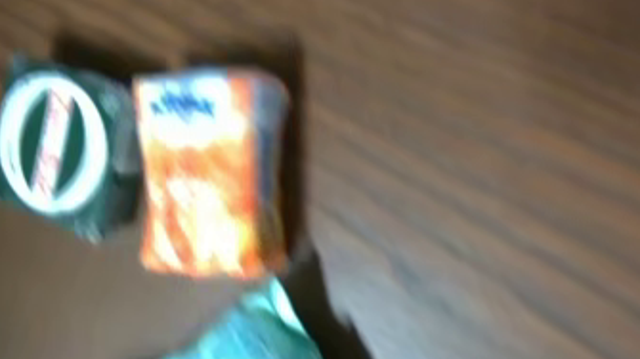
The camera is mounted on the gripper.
- Is a leftward sweep from the image centre the one that risks meeting the orange-and-white packet seen at (209, 111)? Answer in JSON.
- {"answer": "yes"}
- Which way should the wrist shift in the image, left or right, to go from hovering above the green packet seen at (65, 161) to hovering above the orange-and-white packet seen at (209, 111)? Answer in JSON.
- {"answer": "right"}
- If the green packet seen at (65, 161) gets towed away from the middle of the image, which side goes last, left or right? Answer in JSON.
- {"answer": "right"}
